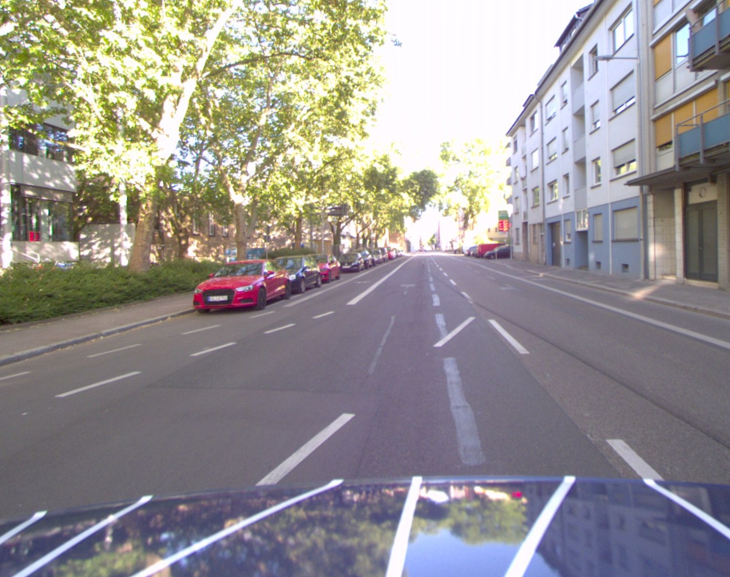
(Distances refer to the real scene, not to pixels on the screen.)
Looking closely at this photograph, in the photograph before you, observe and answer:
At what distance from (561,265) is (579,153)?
23.9ft

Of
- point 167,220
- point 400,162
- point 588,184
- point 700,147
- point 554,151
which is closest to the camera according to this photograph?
point 700,147

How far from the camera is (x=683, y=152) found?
11.3 m

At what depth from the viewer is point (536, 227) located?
33908mm

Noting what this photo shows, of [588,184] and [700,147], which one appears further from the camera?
[588,184]

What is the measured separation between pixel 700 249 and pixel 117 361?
15.7 m

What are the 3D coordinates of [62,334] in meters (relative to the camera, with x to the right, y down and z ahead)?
(-6.43, 0.92, 10.77)

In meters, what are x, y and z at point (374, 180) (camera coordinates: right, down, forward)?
(0.92, -7.90, 32.38)

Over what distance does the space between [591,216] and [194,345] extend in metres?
20.3

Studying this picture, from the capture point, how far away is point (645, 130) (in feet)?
51.7

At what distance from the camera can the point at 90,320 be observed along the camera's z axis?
41.1 ft

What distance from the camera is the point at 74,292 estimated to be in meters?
12.9

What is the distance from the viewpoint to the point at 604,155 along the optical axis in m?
19.8

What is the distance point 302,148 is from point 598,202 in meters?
18.0

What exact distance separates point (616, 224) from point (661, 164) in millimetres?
4563

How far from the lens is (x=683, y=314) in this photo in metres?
10.2

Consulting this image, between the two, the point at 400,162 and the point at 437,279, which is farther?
the point at 400,162

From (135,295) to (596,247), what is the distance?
65.3 feet

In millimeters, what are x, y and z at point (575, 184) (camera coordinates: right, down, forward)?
(12246, -5983, 24294)

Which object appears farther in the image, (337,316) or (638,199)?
(638,199)

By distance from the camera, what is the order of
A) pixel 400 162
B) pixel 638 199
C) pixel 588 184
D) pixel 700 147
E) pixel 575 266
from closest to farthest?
1. pixel 700 147
2. pixel 638 199
3. pixel 588 184
4. pixel 575 266
5. pixel 400 162

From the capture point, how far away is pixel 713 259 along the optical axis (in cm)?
1243

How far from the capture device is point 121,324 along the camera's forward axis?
11.8 m
